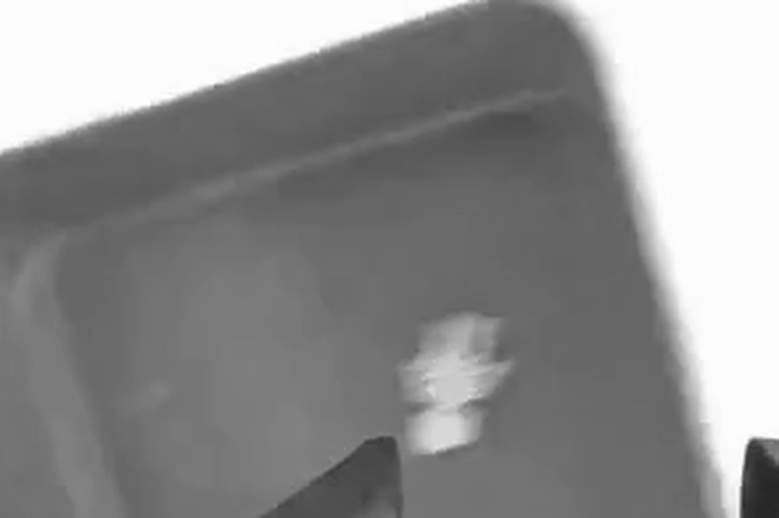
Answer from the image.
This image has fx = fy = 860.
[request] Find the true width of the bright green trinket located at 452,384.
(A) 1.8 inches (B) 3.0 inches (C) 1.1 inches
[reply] C
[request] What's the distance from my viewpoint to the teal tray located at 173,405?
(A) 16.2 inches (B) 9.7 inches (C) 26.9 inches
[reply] B
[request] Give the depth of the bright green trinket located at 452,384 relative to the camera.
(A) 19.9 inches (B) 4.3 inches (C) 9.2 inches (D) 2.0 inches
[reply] C
